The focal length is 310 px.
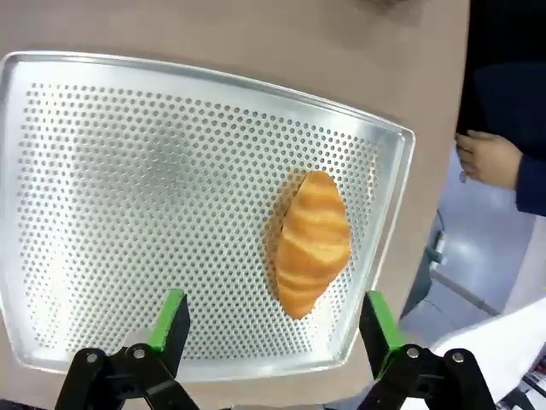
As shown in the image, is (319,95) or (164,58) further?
(319,95)

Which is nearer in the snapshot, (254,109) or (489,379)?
(254,109)

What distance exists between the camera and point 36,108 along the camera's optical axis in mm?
187

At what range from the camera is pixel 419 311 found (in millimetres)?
1766

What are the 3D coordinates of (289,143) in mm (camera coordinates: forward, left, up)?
(272, -14, 60)

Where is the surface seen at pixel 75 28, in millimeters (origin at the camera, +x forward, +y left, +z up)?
(182, 160, 147)

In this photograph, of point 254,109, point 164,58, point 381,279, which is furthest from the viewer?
point 381,279

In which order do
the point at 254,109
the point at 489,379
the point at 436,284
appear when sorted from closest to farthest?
the point at 254,109 < the point at 489,379 < the point at 436,284

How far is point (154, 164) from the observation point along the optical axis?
23.7 cm

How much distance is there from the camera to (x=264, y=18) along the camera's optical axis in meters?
0.233

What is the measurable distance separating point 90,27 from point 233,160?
0.557ft

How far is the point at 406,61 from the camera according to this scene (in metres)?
0.290

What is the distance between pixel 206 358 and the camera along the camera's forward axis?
12.01 inches

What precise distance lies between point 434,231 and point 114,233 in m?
1.774

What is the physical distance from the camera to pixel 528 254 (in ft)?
7.738

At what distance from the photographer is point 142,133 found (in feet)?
0.743

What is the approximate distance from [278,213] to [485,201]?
208.7cm

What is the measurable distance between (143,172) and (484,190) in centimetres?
215.1

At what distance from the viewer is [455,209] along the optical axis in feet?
5.498

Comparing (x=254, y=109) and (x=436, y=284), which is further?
(x=436, y=284)

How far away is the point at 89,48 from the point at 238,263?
0.762 ft

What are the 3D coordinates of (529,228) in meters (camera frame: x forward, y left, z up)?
(2.234, -2.439, -0.167)

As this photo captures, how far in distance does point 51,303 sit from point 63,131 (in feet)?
0.528
